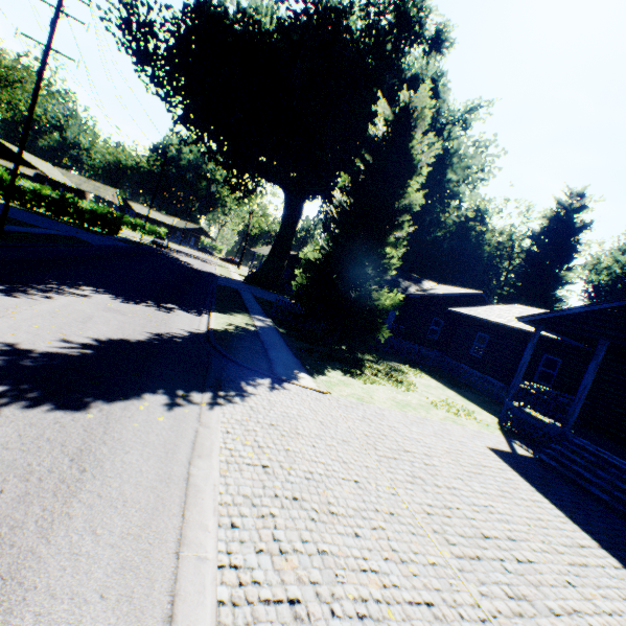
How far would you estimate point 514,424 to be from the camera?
13.4m

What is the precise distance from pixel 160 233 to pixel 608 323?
7971cm

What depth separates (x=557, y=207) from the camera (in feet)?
132

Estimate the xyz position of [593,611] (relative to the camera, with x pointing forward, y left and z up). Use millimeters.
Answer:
(4582, -3940, -4201)

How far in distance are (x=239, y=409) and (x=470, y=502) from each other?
16.3 feet

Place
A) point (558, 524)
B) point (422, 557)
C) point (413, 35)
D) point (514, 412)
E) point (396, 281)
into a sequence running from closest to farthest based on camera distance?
point (422, 557), point (558, 524), point (514, 412), point (396, 281), point (413, 35)

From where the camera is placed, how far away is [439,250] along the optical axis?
43767 mm

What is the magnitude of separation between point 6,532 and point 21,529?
0.33 feet

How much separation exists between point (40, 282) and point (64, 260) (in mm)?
5905

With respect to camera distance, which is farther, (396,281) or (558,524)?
(396,281)

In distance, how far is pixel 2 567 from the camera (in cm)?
276

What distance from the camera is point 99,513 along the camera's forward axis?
353cm

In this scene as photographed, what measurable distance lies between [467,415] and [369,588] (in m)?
11.4

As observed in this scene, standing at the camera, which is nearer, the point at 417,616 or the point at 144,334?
the point at 417,616

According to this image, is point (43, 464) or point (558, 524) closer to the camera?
point (43, 464)

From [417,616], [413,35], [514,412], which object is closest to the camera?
[417,616]

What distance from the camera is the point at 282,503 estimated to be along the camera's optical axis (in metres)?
4.53

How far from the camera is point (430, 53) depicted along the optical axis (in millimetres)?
38048

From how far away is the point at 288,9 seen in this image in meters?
28.5

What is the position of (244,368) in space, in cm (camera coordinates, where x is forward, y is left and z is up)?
(963, 196, -159)

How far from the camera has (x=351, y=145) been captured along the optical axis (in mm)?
32092

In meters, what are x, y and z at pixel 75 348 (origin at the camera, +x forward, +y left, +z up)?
(7.18, 5.00, -0.75)

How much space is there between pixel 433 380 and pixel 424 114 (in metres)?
14.0
